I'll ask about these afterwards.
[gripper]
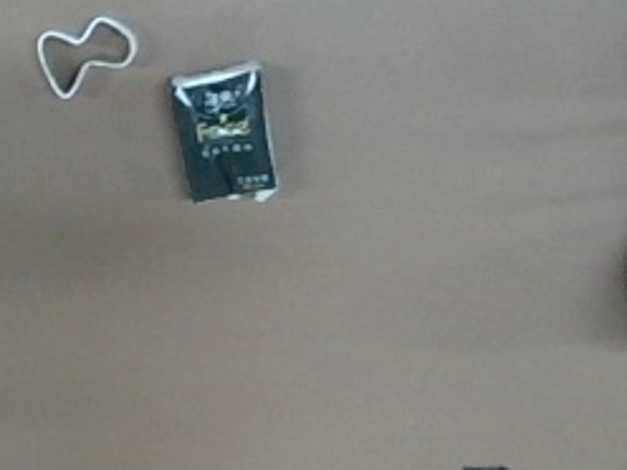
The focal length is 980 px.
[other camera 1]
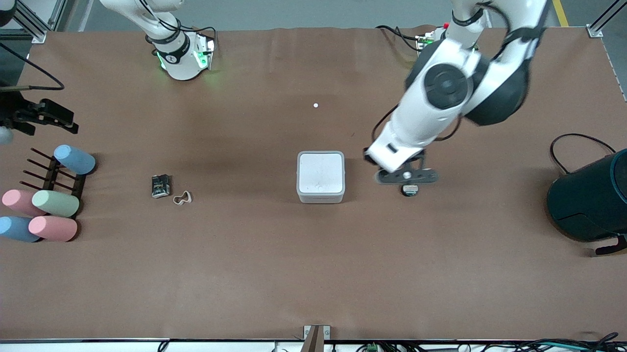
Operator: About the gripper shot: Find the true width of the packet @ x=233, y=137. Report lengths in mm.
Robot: About 51 millimeters
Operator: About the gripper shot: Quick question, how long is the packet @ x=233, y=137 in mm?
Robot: About 75 millimeters
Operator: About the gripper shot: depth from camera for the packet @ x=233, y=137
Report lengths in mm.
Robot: About 563 millimeters
